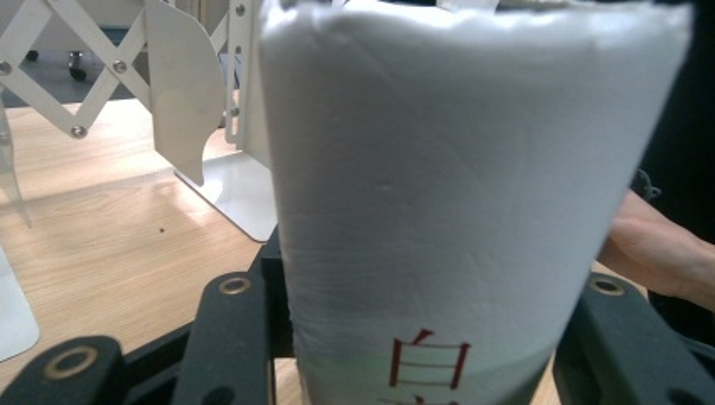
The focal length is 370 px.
1. Say which is nearer to the lens: the surface at column 427, row 356 or the surface at column 198, row 240.
a: the surface at column 198, row 240
b: the surface at column 427, row 356
b
2. I'd like the distance from the camera to the surface at column 169, row 361.
a: 2.8 inches
b: 1.8 inches
a
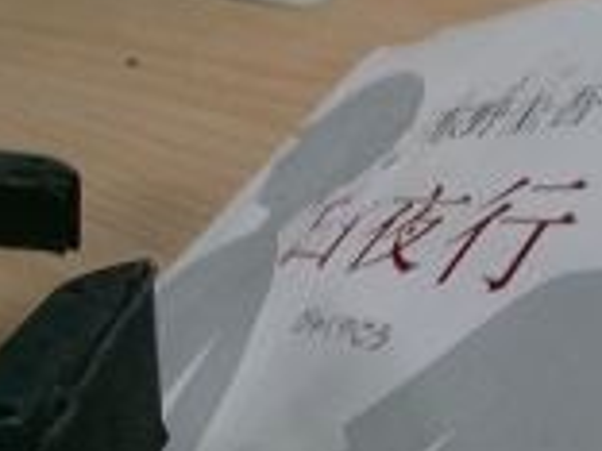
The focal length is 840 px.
3. Say which is nearer to the lens: the surface at column 133, row 198 or the surface at column 156, row 40.
a: the surface at column 133, row 198
b: the surface at column 156, row 40
a
4. I'd like the distance from the camera to the surface at column 90, row 356.
a: 3.4 inches
b: 1.9 inches
a
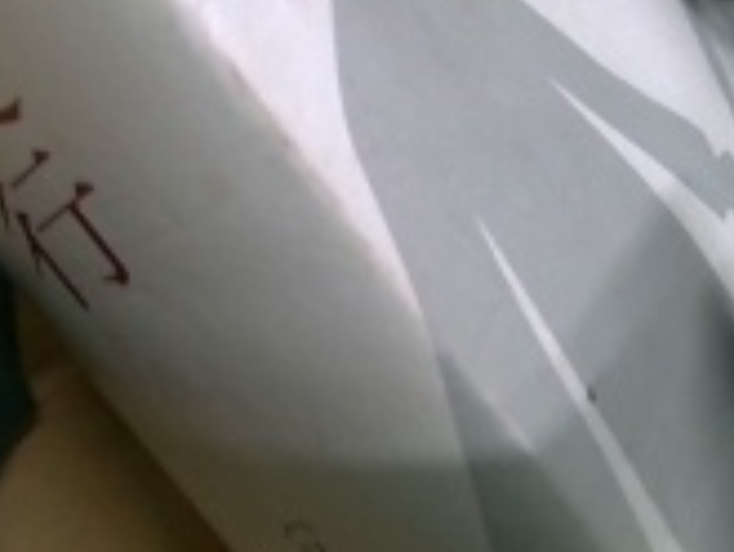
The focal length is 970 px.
5. Say which is nearer to the lens: the surface at column 64, row 376 or the surface at column 273, row 376.
a: the surface at column 64, row 376
b: the surface at column 273, row 376
b
6. I'd like the distance from the camera to the surface at column 447, row 336.
a: 7.8 inches
b: 4.6 inches
c: 2.7 inches
d: 13.1 inches
c
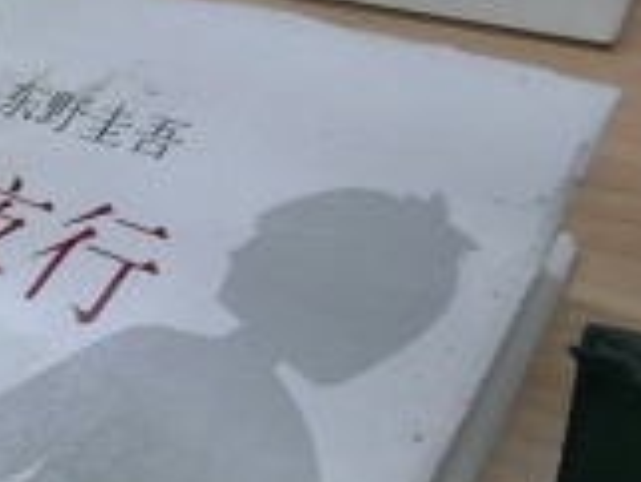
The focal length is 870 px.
7. Say which is nearer to the lens: the surface at column 527, row 181 or the surface at column 244, row 41.
a: the surface at column 527, row 181
b: the surface at column 244, row 41
a
8. I'd like the distance from the camera to the surface at column 499, row 229.
a: 4.7 inches
b: 9.1 inches
a
